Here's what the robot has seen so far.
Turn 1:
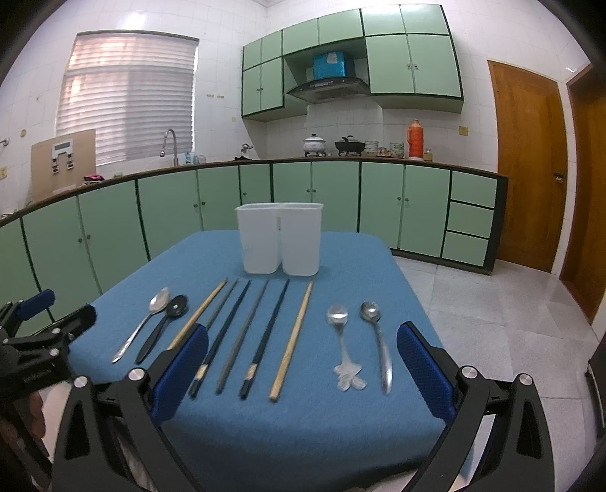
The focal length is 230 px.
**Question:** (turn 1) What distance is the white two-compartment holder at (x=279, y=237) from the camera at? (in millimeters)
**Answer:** 415

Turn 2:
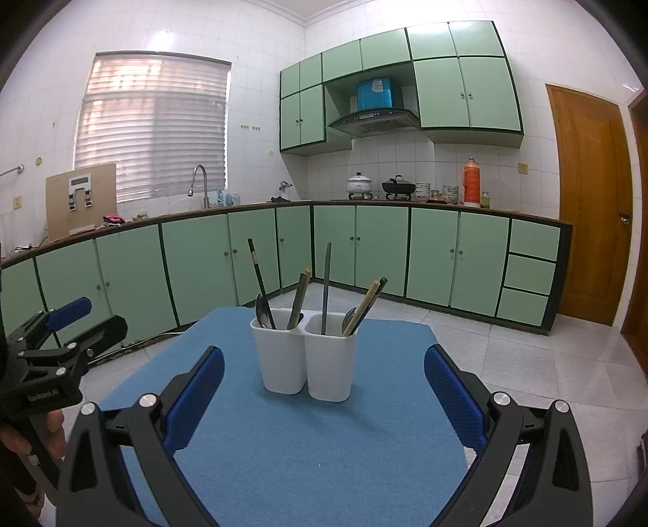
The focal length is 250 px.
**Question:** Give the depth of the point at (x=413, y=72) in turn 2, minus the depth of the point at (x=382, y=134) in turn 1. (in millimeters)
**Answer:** -511

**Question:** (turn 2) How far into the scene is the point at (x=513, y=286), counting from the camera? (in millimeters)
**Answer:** 1318

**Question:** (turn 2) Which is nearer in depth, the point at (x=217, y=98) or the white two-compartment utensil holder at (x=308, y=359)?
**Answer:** white two-compartment utensil holder at (x=308, y=359)

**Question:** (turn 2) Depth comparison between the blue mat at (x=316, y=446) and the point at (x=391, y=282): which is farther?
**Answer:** point at (x=391, y=282)

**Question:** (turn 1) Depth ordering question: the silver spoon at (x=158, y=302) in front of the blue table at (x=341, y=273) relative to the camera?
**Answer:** Yes.

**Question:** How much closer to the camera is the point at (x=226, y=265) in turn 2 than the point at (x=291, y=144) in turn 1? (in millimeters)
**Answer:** 976

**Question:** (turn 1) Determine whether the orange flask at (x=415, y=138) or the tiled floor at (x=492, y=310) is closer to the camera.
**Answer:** tiled floor

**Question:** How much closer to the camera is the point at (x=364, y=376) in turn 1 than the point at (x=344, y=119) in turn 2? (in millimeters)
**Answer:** 1669

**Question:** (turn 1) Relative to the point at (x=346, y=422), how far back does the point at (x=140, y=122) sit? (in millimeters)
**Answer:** 1259

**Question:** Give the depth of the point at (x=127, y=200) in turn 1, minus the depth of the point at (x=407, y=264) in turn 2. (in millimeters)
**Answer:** -658

